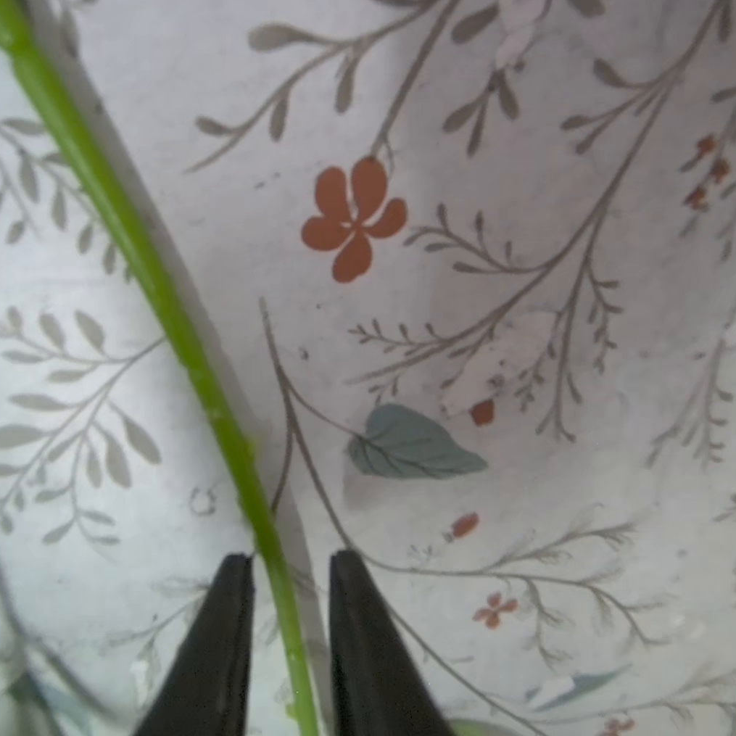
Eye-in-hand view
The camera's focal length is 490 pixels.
the move, not forward, that aims the claw at the stem at (x=85, y=157)? Roughly is fine. Tell me briefly.
Move the gripper 33 mm left and 73 mm up.
